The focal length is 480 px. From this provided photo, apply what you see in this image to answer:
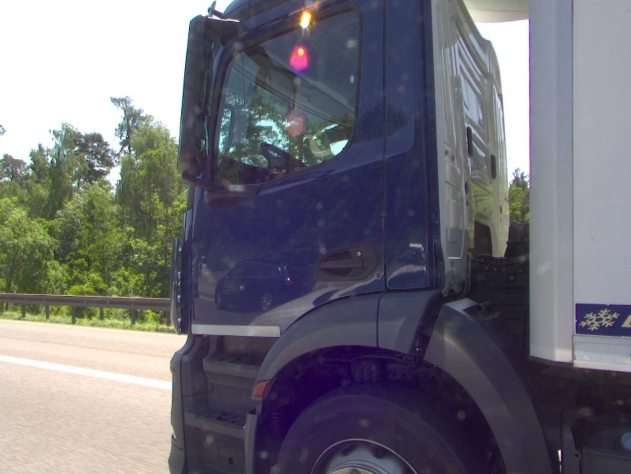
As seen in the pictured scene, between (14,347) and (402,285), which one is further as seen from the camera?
(14,347)

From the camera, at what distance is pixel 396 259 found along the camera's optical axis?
6.73 feet

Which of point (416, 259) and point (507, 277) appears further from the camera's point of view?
point (507, 277)

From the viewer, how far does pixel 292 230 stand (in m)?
2.29

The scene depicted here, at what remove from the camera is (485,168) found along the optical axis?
6.99 feet

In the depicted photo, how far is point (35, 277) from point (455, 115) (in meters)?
33.2

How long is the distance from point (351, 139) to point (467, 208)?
549 mm

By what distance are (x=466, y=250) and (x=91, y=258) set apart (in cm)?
3397

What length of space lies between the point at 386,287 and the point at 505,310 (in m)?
0.52

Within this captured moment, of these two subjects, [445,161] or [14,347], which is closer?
[445,161]

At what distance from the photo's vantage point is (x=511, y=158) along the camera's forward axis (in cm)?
324

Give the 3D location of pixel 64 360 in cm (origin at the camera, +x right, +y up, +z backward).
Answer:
(-424, -199, -780)

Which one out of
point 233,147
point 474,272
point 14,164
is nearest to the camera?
point 474,272

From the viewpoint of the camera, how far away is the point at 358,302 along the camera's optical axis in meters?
2.10

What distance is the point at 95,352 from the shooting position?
8.50m

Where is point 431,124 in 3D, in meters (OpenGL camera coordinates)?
(0.47, 0.43, -2.02)

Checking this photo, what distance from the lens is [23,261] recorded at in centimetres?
2991

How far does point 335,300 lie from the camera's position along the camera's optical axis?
7.11ft

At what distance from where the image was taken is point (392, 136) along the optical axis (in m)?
2.10

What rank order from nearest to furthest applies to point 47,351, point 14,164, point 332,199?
point 332,199 < point 47,351 < point 14,164

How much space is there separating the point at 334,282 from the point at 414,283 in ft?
1.20

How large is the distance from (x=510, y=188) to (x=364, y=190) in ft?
4.56

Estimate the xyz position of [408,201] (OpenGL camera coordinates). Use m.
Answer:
(0.38, 0.14, -2.02)
